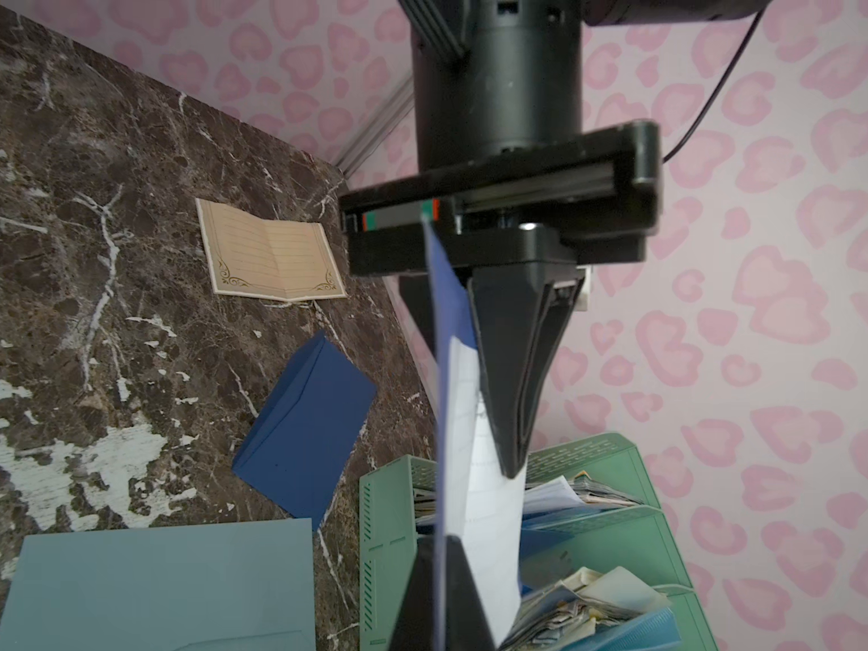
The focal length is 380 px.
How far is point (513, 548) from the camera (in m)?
0.146
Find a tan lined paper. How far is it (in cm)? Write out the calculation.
Pixel: (267, 259)
Endpoints: (204, 246), (335, 263)
Apparent size = √((335 − 204)² + (263 − 246)²) = 132 px
Actual size ≈ 18.1 cm
Depth = focal length × actual size ÷ apparent size = 380 × 18.1 ÷ 132 = 52.1 cm
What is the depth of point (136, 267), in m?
0.394
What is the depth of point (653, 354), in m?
0.533
